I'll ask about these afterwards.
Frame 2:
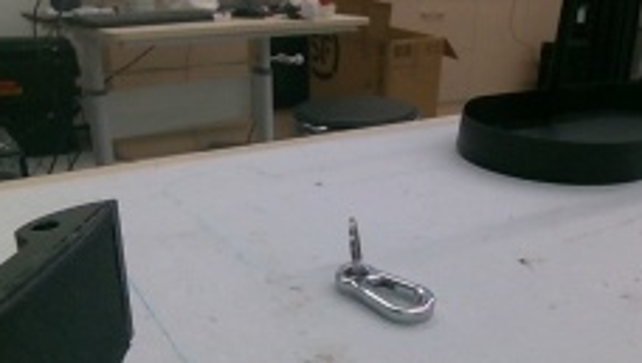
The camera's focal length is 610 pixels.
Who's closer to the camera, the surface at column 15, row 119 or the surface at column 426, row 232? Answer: surface at column 426, row 232
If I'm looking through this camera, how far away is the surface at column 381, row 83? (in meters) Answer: 2.47
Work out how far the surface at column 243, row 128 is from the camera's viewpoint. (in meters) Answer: 2.28
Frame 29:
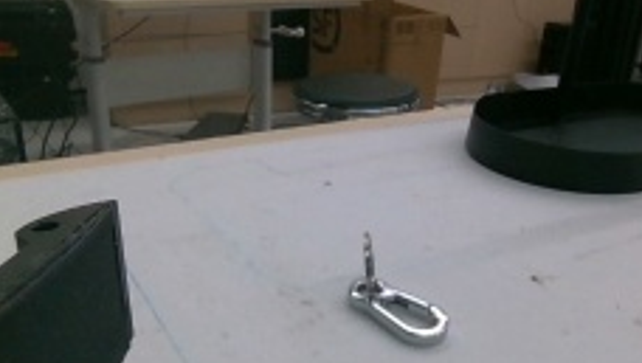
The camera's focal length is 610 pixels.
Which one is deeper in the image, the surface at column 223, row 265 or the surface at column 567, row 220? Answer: surface at column 567, row 220
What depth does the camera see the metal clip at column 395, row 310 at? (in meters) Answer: 0.27
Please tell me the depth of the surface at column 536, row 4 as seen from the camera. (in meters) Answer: 3.37
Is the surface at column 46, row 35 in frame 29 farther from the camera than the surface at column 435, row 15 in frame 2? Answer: No
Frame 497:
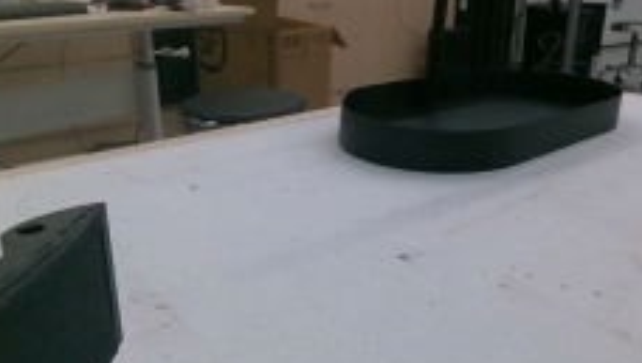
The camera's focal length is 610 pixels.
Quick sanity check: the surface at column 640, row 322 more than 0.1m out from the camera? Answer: Yes
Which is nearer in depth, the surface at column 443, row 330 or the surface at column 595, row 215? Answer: surface at column 443, row 330
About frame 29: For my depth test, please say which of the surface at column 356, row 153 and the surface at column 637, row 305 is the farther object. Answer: surface at column 356, row 153
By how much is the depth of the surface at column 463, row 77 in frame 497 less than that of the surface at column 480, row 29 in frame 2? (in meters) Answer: 2.62
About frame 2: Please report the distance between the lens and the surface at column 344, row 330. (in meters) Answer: 0.24
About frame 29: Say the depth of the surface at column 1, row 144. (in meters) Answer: 1.63
